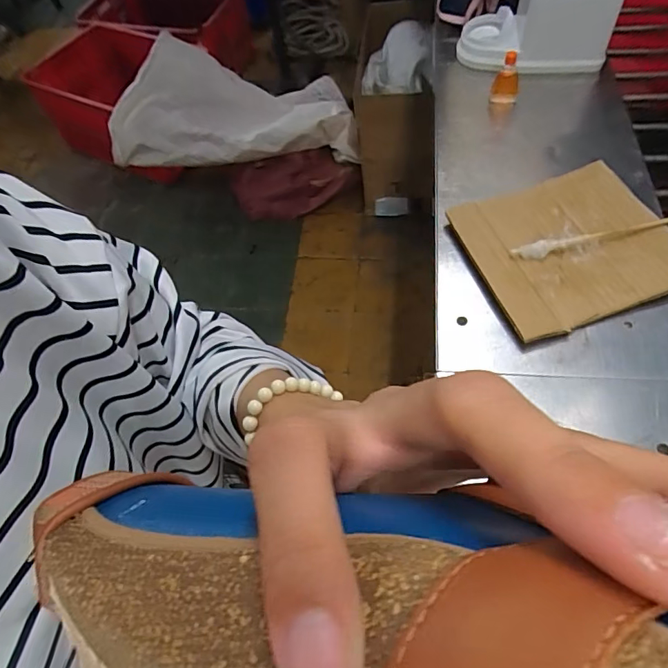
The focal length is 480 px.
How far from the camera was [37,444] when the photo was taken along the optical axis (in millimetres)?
209

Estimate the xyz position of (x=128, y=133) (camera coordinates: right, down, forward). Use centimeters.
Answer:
(-65.5, -63.8, 152.1)

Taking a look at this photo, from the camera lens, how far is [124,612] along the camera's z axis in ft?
0.323

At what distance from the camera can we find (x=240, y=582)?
94 millimetres

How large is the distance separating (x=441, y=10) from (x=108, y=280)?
0.734 meters

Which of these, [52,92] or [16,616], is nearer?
[16,616]

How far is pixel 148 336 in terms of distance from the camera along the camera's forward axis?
27.9 cm

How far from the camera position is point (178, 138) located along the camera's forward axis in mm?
1525

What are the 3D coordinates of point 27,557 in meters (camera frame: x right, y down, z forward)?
(-0.133, 0.097, 0.208)

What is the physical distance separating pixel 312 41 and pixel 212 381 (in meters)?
2.349

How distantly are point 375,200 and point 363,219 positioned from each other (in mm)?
87

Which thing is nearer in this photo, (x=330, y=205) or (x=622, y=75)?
(x=622, y=75)

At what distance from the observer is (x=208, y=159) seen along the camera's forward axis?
1.570m

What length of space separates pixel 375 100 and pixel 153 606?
132.5cm

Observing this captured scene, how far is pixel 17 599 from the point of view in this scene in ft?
0.683

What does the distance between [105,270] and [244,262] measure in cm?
157.8

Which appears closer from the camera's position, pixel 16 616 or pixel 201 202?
pixel 16 616

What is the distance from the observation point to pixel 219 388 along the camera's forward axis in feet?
0.952

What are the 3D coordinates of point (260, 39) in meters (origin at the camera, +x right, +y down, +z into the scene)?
(-0.325, -1.302, 2.114)

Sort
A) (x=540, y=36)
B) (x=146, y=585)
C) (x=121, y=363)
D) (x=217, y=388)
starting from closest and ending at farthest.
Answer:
(x=146, y=585) < (x=121, y=363) < (x=217, y=388) < (x=540, y=36)

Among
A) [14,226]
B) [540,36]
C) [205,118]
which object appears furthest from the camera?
[205,118]

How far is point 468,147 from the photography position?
60.2 cm

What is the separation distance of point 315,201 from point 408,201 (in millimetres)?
355
